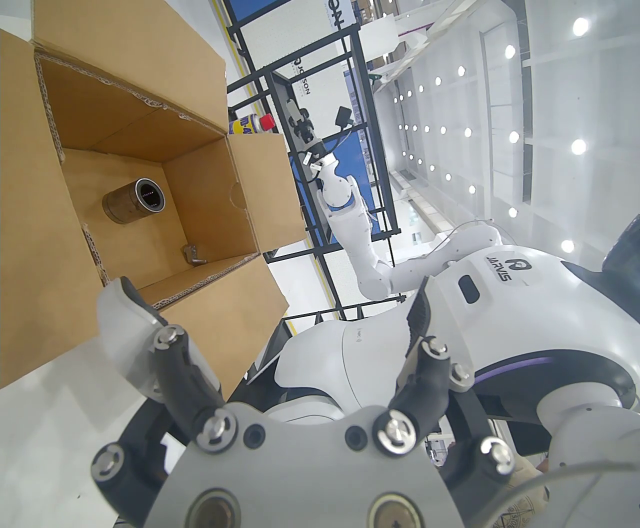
Operator: Find the distance between point (153, 331) and the camera.
A) 0.129 metres
B) 0.087 metres
Robot: B
Operator: Find the distance between point (370, 438) and the camera.
A) 0.026 metres
B) 0.263 metres
C) 0.057 metres
D) 0.122 metres
Robot: C
Operator: Find the distance between the metal cylinder located at (135, 198) and the camera.
A) 0.529 metres
B) 0.322 metres
C) 0.196 metres
Robot: B
Operator: Find the distance between point (189, 380) and the camera.
A) 0.016 metres
B) 0.034 metres
C) 0.159 metres
D) 0.074 metres
Robot: D
Operator: Find the distance between point (110, 369) and the camera.
A) 0.316 metres
B) 0.159 metres
Robot: A
Operator: Find the distance between point (412, 96) and the camera.
A) 9.122 metres
B) 5.559 metres
Robot: B
Operator: Point (189, 380) is how far from the metal cylinder located at (135, 198)?
A) 0.629 metres
B) 0.344 metres
Robot: B
